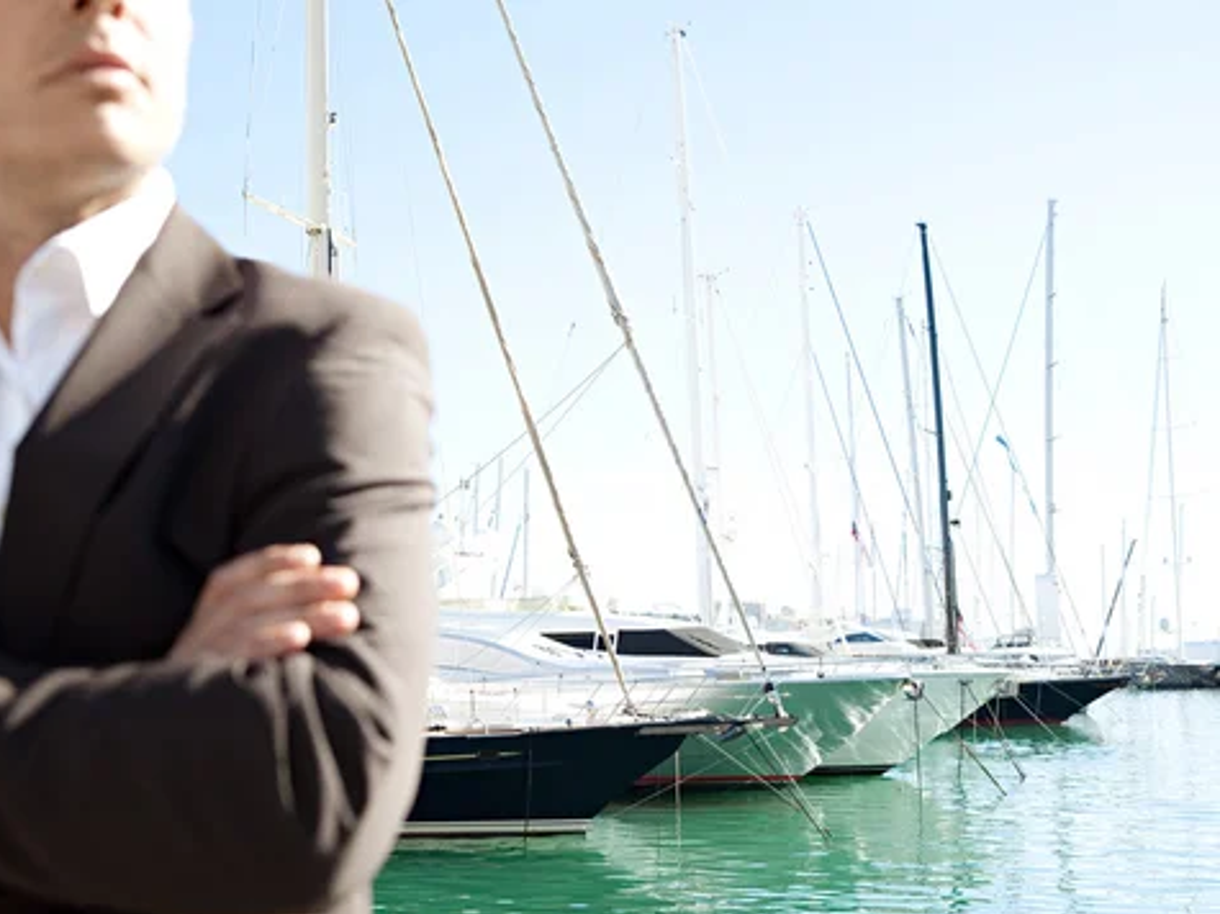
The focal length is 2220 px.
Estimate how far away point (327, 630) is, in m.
1.310
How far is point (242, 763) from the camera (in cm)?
124.9
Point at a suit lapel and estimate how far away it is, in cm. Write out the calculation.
Location: (106, 422)
Edges: (3, 638), (204, 237)
Apparent size = √((204 − 3)² + (638 − 237)²) = 449 px
True size ≈ 27.7 cm
Depth = focal length × true size / apparent size = 2220 × 27.7 / 449 = 137.0 cm
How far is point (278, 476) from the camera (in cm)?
136.1
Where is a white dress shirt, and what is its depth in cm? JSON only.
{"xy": [39, 324], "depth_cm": 143.2}
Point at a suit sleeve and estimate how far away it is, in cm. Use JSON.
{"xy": [160, 730], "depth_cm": 125.9}
